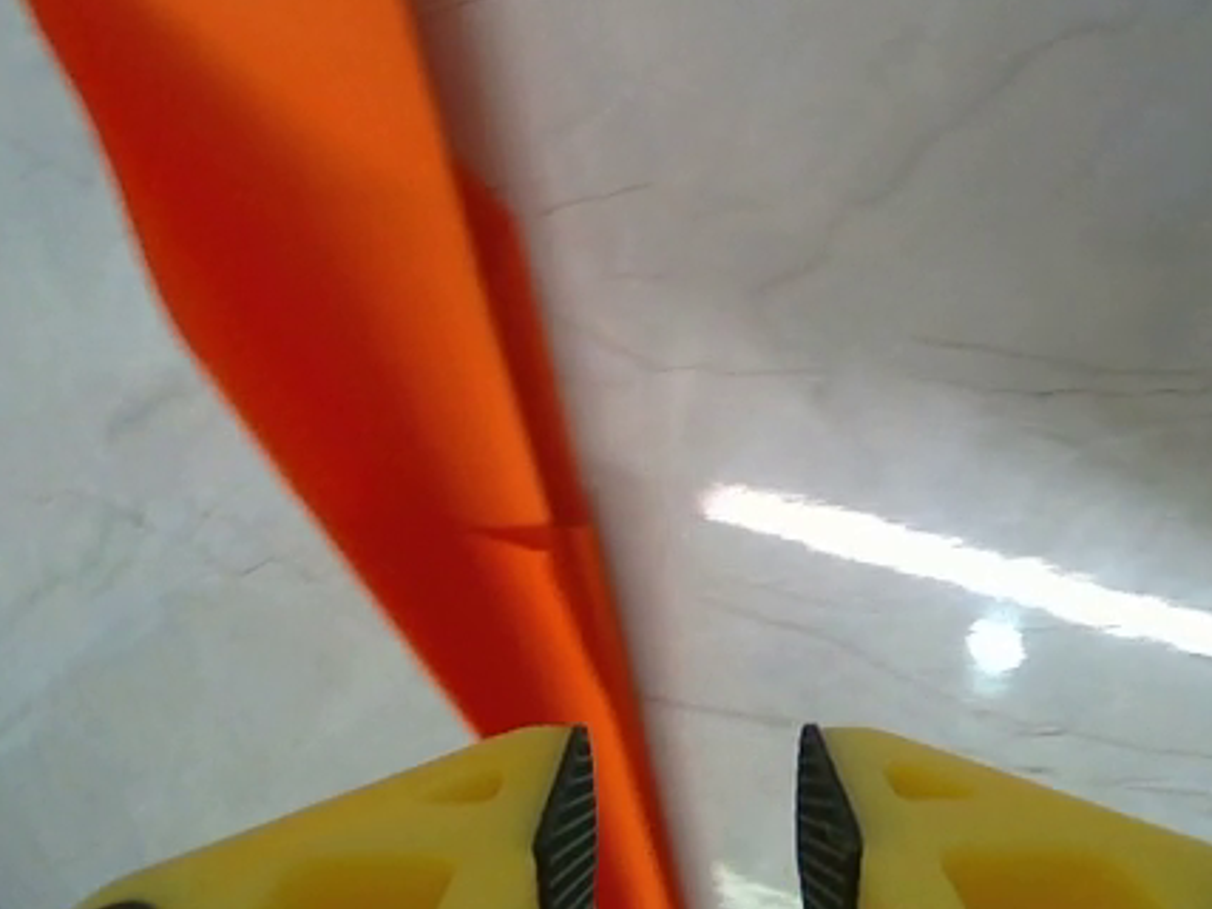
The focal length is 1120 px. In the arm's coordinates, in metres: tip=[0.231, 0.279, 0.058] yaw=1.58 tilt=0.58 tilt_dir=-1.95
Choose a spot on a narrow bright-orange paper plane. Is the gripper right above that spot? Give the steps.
Narrow bright-orange paper plane: pixel (219, 4)
Where the gripper would land: (908, 565)
Offset right in the picture ≈ -0.098 m
Offset up in the picture ≈ 0.069 m
Picture right, in the arm's axes = (cos(yaw), sin(yaw)) = (cos(1.58), sin(1.58)) = (-0.009, 1.000)
Picture up, in the arm's axes = (-sin(yaw), cos(yaw)) = (-1.000, -0.009)
Move = offset right × picture right + offset up × picture up = -0.098 × (-0.009, 1.000) + 0.069 × (-1.000, -0.009) = (-0.068, -0.099) m
Goal = tip + move = (0.231, 0.279) + (-0.068, -0.099) = (0.163, 0.180) m
Length of the move = √((-0.068)² + (-0.099)²) = 0.120 m
Lined up (within 0.02 m)? 0.120 ≥ 0.02, so no
